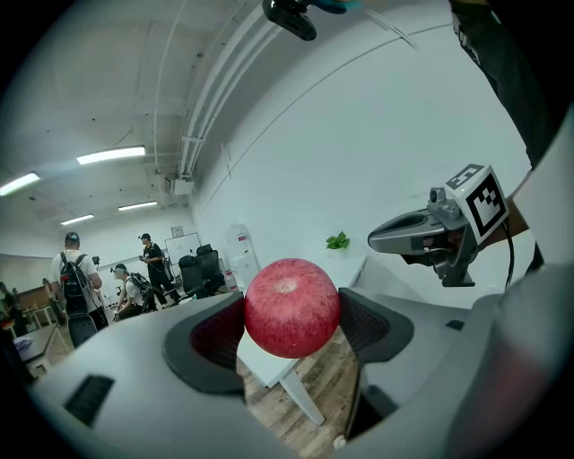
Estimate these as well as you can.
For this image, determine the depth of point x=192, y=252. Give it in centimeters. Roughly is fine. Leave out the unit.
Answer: 409
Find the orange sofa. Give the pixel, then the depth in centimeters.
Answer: orange sofa not found
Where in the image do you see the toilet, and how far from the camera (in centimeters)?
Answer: not found
